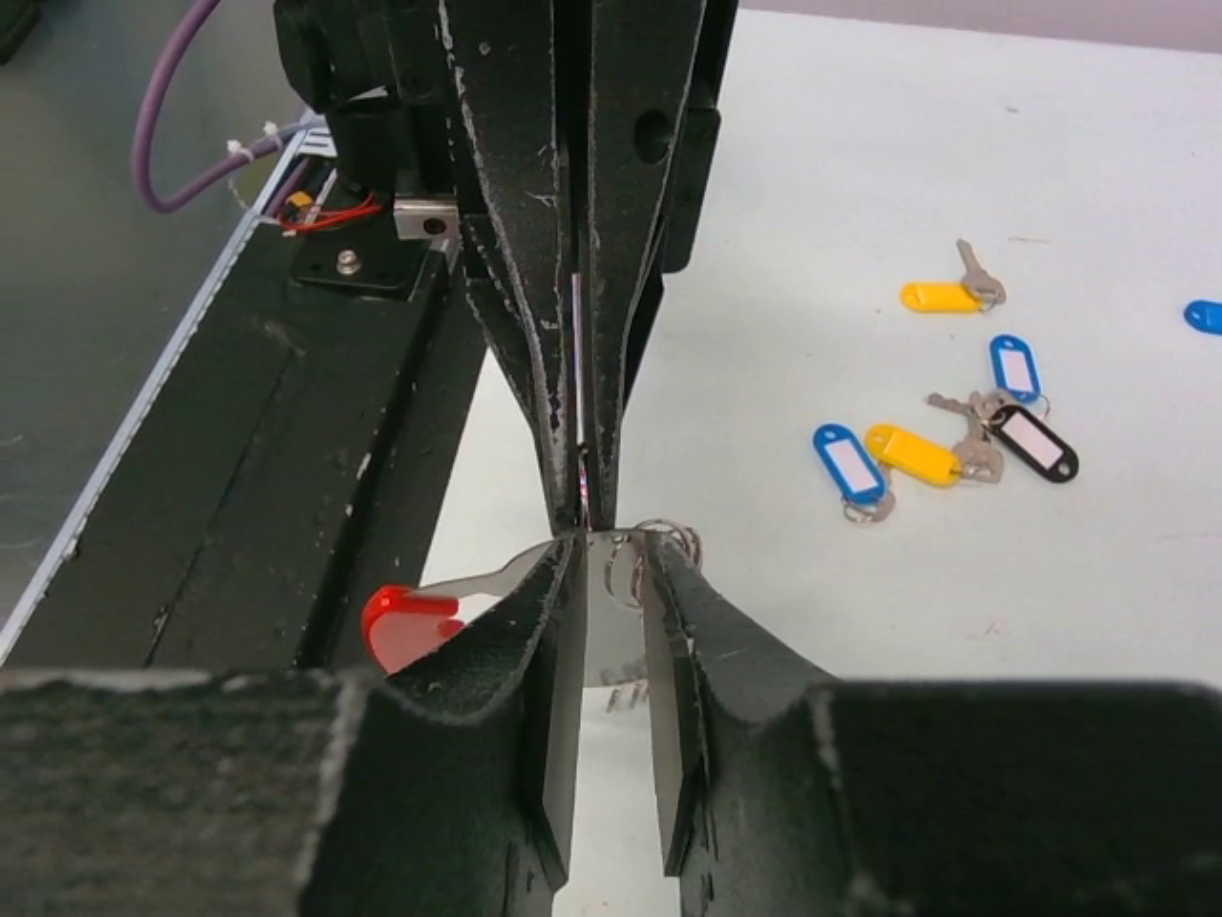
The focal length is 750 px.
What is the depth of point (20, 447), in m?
0.364
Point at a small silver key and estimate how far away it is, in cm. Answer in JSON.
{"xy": [982, 285], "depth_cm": 43.5}
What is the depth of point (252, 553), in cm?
33.7
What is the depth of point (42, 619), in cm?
31.7
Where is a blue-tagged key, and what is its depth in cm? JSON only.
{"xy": [850, 467], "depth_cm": 36.7}
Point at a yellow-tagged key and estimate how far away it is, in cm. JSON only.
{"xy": [892, 447], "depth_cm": 37.2}
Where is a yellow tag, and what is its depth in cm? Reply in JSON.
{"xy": [923, 297], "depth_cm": 42.8}
